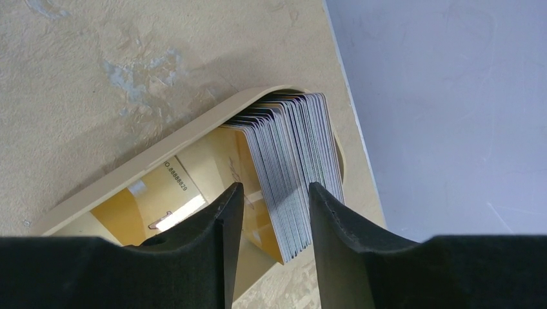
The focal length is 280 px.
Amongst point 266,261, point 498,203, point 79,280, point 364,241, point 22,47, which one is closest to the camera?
point 79,280

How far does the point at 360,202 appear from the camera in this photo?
0.933 ft

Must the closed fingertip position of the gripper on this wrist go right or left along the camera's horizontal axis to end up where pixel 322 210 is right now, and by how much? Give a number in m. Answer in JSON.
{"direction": "right", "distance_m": 0.018}

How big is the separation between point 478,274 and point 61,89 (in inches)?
7.05

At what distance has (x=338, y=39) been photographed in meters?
0.277

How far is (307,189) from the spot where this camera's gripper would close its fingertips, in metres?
0.020

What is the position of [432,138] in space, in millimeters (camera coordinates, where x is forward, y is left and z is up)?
(267, -147, 20)

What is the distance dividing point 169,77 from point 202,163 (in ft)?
0.185

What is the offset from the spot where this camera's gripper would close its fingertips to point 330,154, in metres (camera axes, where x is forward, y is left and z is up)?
(0.014, -0.032, 0.018)

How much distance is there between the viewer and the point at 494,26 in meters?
0.184

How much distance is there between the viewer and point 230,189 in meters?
0.127

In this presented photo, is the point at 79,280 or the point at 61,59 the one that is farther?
the point at 61,59

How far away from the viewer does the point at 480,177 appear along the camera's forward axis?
25.8cm

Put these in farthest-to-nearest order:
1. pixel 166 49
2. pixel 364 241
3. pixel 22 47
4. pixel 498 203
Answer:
1. pixel 498 203
2. pixel 166 49
3. pixel 22 47
4. pixel 364 241

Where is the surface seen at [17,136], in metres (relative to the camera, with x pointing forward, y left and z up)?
(0.135, 0.128, 0.011)

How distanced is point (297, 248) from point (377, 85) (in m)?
0.189

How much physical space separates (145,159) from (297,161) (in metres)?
0.080

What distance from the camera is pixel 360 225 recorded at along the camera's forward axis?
0.087 m

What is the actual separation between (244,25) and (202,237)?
15.6 centimetres

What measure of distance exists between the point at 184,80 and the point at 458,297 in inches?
6.84

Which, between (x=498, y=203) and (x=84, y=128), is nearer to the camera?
(x=84, y=128)

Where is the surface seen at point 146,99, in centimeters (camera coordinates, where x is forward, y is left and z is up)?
(16.3, 7.7, 3.5)

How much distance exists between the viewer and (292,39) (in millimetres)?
208

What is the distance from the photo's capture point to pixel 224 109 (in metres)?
0.154

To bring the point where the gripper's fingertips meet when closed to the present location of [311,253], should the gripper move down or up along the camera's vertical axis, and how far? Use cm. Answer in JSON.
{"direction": "down", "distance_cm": 7.3}

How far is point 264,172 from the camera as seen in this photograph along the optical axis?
0.464ft

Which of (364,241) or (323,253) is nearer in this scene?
(364,241)
